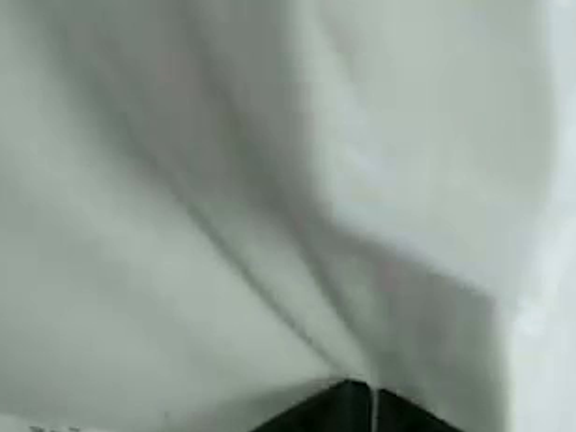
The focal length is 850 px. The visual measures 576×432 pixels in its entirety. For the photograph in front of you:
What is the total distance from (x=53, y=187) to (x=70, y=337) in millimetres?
25

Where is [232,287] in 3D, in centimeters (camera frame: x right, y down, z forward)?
(-0.8, 1.1, 13.0)

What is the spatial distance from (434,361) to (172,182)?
4.8 cm

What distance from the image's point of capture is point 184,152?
12.5 cm

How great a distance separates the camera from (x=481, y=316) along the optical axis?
127 millimetres

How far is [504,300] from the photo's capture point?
127 millimetres

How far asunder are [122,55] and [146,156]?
0.014 m

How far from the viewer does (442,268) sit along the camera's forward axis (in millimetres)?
124

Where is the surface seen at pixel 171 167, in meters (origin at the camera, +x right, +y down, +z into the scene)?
(-0.017, -0.007, 0.127)

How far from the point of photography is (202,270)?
0.426 feet

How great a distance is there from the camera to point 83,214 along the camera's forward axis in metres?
0.133

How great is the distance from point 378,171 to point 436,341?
0.028 metres

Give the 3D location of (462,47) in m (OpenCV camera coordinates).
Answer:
(0.024, -0.023, 0.116)

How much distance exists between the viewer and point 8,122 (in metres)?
0.130

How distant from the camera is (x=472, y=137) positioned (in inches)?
4.74

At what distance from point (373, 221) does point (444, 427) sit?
0.031m

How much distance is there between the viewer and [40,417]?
0.148 m

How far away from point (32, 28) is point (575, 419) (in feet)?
0.332
